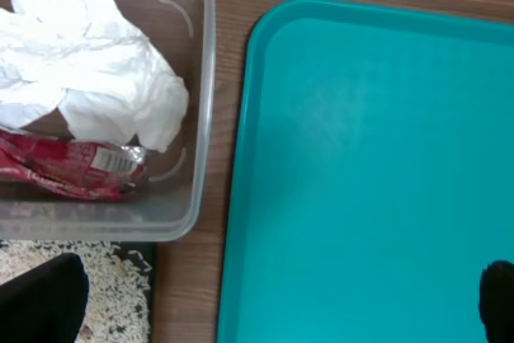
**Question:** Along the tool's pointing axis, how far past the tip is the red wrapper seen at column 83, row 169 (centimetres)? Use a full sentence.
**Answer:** The along-axis distance from the fingertips to the red wrapper seen at column 83, row 169 works out to 19.2 centimetres.

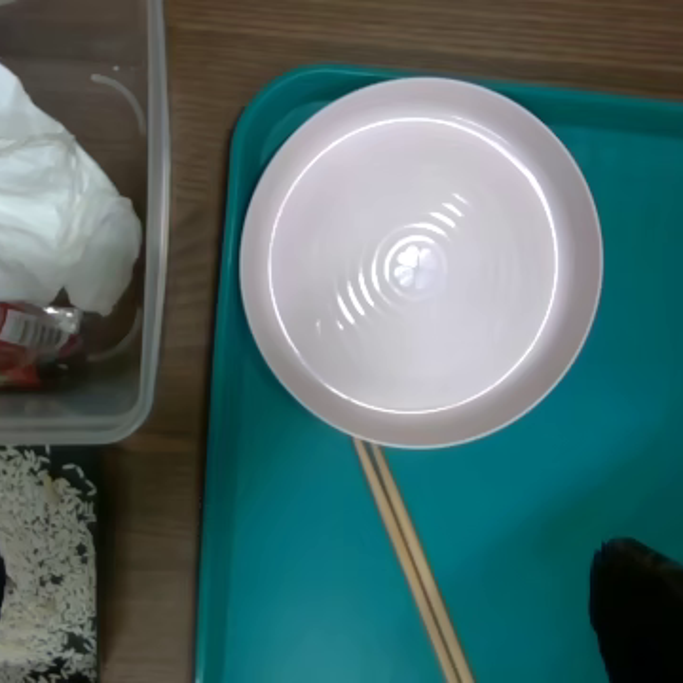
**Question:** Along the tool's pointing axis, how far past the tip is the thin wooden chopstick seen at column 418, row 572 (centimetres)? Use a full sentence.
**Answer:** The along-axis distance from the fingertips to the thin wooden chopstick seen at column 418, row 572 works out to 18.6 centimetres.

